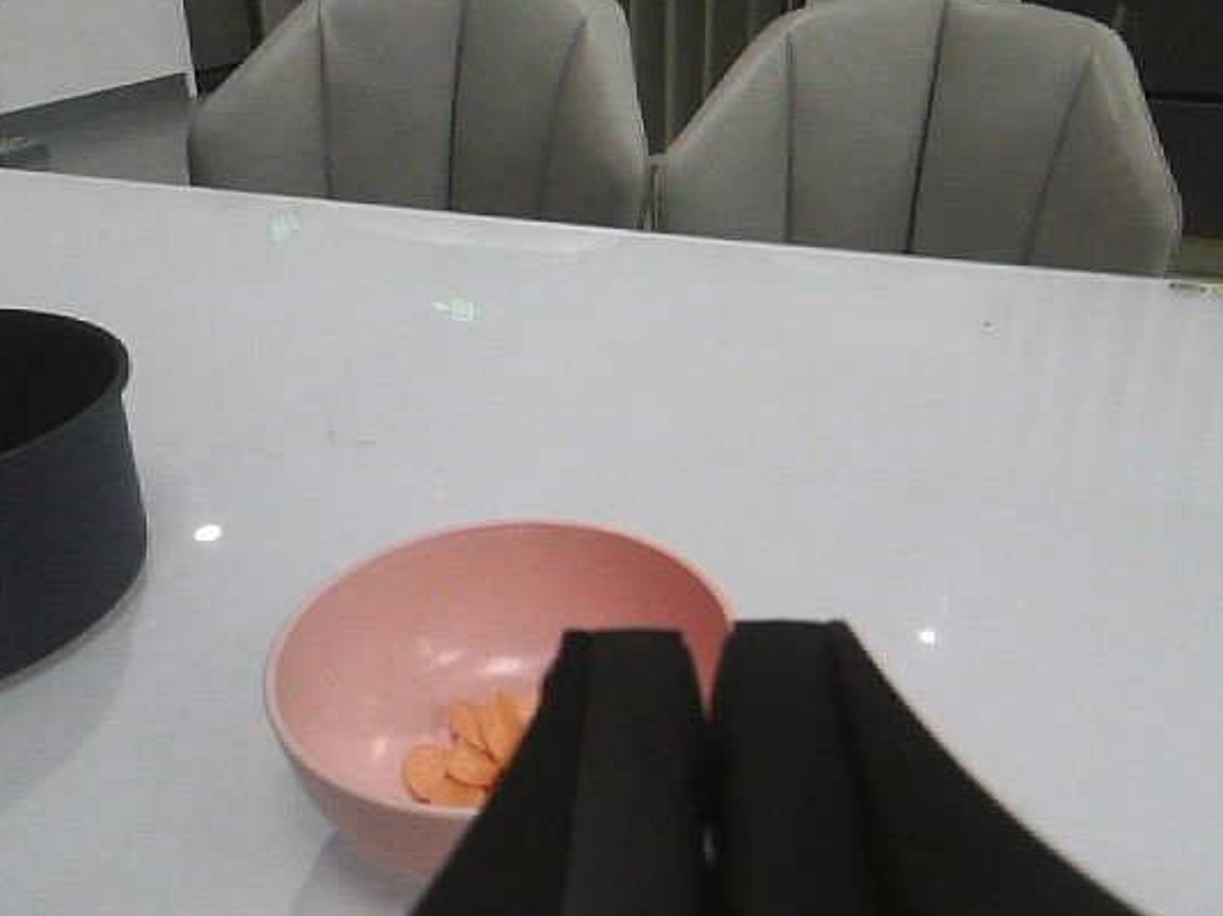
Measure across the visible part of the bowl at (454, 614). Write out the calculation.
Physical span ~ 13.2 cm
Edges: (301, 778), (659, 547)
Span in pixels = sqrt((659 - 301)**2 + (778 - 547)**2) = 426 px
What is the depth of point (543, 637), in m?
0.399
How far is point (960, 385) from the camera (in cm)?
64.9
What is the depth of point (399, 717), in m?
0.369
